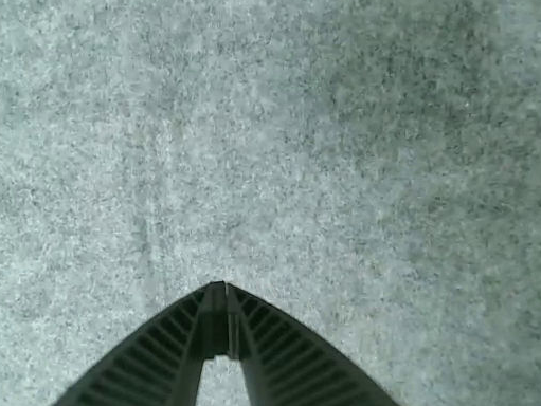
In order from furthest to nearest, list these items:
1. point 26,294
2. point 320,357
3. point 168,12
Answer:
point 26,294 → point 168,12 → point 320,357

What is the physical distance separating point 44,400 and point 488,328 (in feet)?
0.725

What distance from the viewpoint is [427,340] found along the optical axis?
0.228m

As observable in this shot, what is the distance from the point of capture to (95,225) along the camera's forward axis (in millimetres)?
224

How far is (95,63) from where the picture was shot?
0.698 ft

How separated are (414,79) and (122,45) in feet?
0.421

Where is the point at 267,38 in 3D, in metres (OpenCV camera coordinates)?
(-0.001, -0.071, 0.209)

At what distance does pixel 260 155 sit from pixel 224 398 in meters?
0.121

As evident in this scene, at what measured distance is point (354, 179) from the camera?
0.713ft

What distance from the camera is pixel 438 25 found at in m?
0.207

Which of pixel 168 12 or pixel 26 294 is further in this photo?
pixel 26 294

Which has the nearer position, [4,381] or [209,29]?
[209,29]

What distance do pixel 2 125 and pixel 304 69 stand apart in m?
0.140

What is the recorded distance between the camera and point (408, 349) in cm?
22.8

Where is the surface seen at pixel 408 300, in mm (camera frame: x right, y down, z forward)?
(64, 46, 225)

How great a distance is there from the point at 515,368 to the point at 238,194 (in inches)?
6.06

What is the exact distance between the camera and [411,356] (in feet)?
0.751

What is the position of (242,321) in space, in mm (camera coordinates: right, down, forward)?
(-7, 29, 115)

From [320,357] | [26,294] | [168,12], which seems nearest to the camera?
[320,357]

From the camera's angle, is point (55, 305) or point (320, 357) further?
point (55, 305)

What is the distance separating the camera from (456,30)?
8.15 inches

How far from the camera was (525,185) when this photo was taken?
21.6 centimetres

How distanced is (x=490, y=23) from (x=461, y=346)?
144 mm
